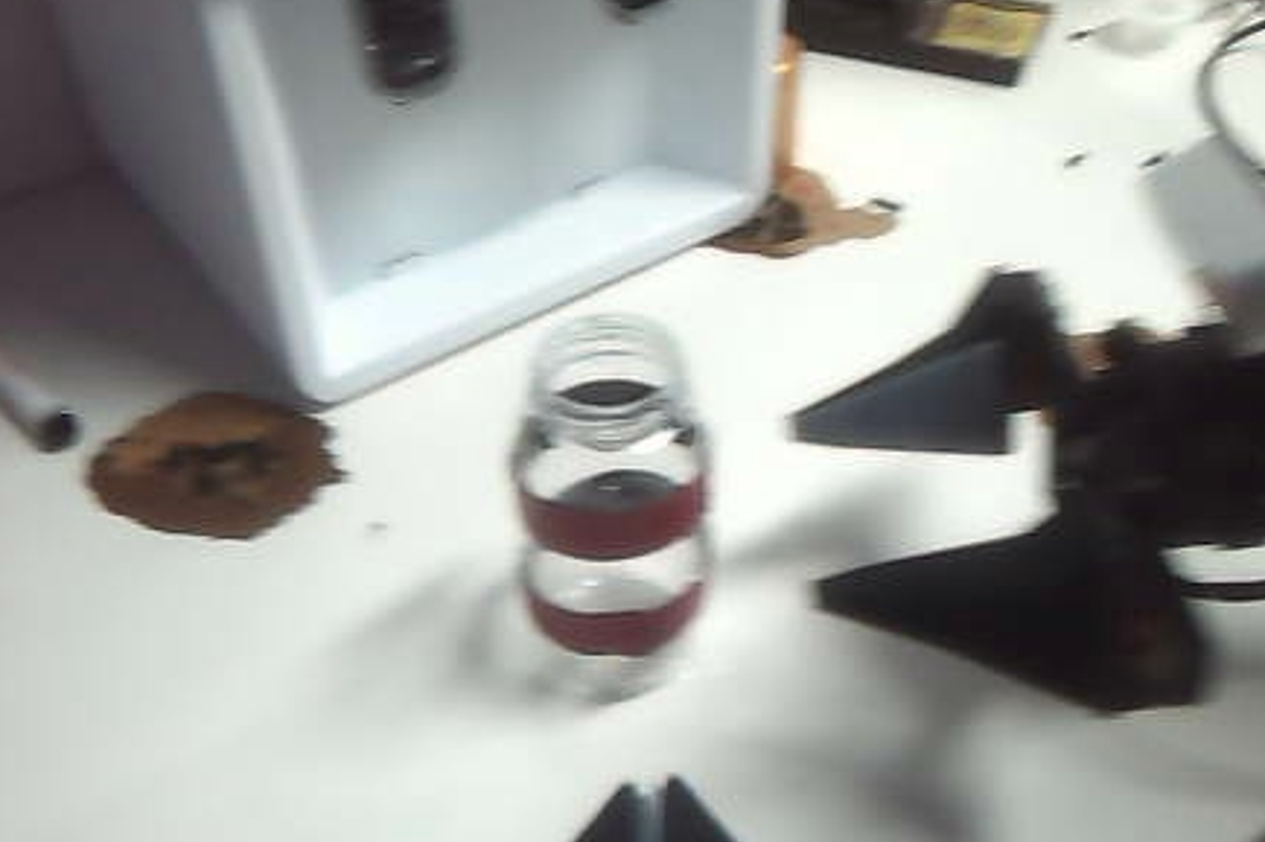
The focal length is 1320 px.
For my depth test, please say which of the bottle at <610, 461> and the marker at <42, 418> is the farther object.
The marker
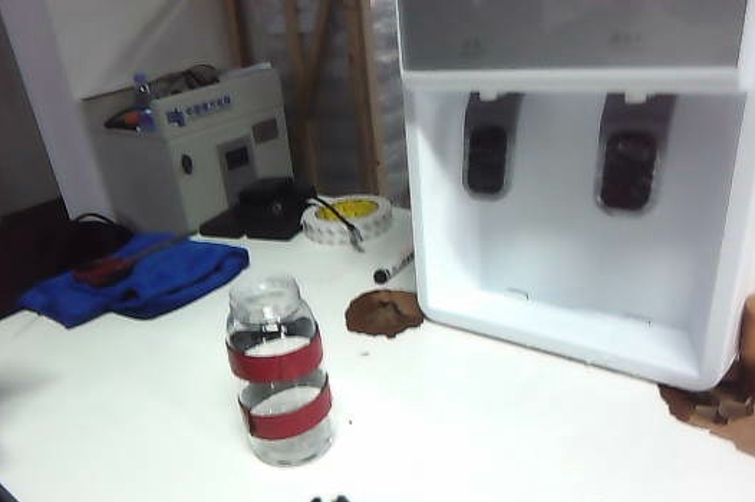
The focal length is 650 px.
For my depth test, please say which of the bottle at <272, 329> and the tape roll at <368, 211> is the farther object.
The tape roll
